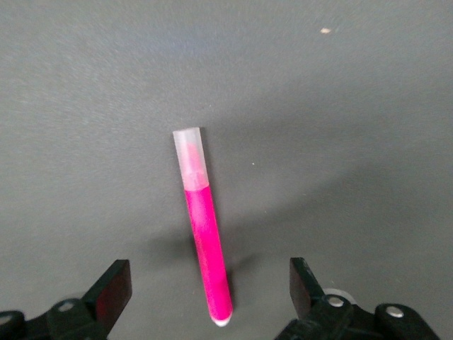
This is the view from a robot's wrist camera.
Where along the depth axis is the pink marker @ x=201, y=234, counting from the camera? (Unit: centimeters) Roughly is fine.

The pink marker @ x=201, y=234 sits about 17 centimeters away.

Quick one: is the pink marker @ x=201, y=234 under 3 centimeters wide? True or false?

True

